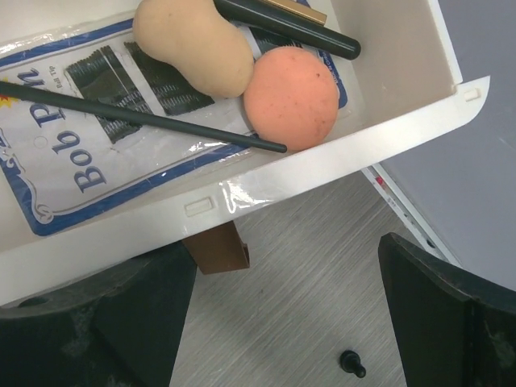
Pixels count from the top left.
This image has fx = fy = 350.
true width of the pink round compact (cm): 4.9
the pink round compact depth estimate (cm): 18.0
